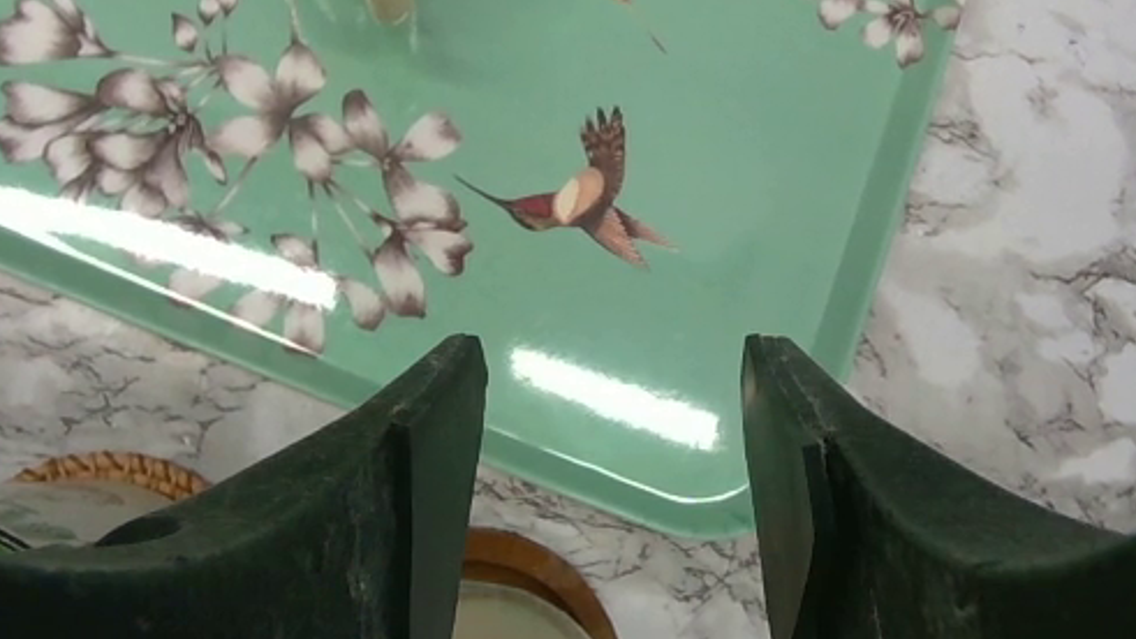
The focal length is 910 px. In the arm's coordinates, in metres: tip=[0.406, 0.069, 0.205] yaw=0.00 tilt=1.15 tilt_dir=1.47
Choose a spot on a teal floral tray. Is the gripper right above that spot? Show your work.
Teal floral tray: pixel (637, 137)
Where the gripper would land: (521, 421)
Offset right in the picture ≈ 0.042 m
Offset up in the picture ≈ 0.108 m
Picture right, in the arm's axes = (cos(yaw), sin(yaw)) = (cos(0.00), sin(0.00)) = (1.000, 0.000)
Picture up, in the arm's axes = (-sin(yaw), cos(yaw)) = (0.000, 1.000)
Move = offset right × picture right + offset up × picture up = 0.042 × (1.000, 0.000) + 0.108 × (0.000, 1.000) = (0.042, 0.108) m
Target = tip + move = (0.406, 0.069) + (0.042, 0.108) = (0.448, 0.177) m
Length of the move = √(0.042² + 0.108²) = 0.116 m
Lined up (within 0.02 m)? 0.116 ≥ 0.02, so no
